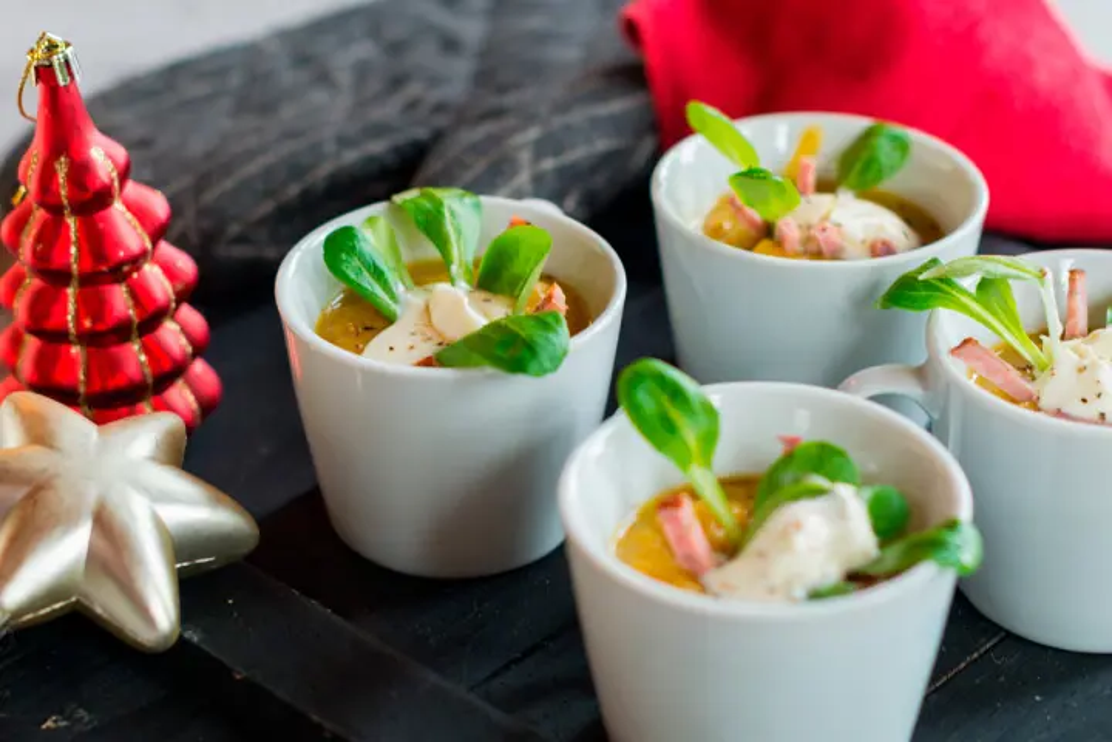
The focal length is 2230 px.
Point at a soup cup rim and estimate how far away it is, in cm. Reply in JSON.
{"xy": [756, 608], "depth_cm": 45.3}
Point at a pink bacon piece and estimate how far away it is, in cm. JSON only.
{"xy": [995, 370], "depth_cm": 52.4}
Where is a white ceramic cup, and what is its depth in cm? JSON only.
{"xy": [448, 422], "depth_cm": 51.9}
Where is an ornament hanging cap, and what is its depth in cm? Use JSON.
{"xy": [48, 59], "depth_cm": 52.9}
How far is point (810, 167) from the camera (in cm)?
61.7
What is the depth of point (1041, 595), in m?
0.53
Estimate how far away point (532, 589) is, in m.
0.55
